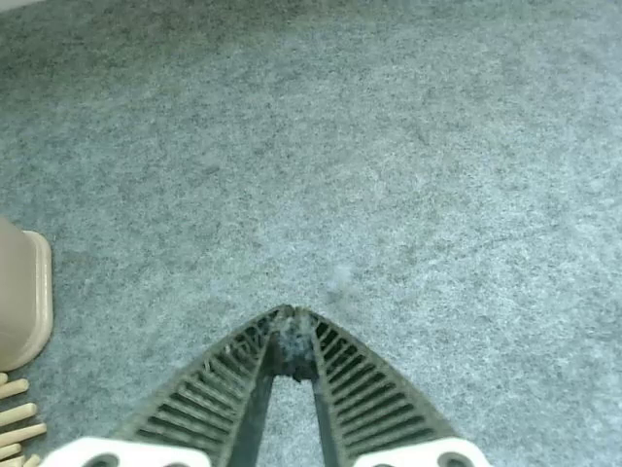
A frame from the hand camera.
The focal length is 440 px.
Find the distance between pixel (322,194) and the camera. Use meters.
0.23 meters.
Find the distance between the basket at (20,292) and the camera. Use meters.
0.20 meters.
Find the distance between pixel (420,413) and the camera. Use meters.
0.08 meters.
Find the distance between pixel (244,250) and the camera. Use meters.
0.22 meters.
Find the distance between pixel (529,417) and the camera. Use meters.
0.18 meters.
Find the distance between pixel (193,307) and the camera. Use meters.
0.21 meters.
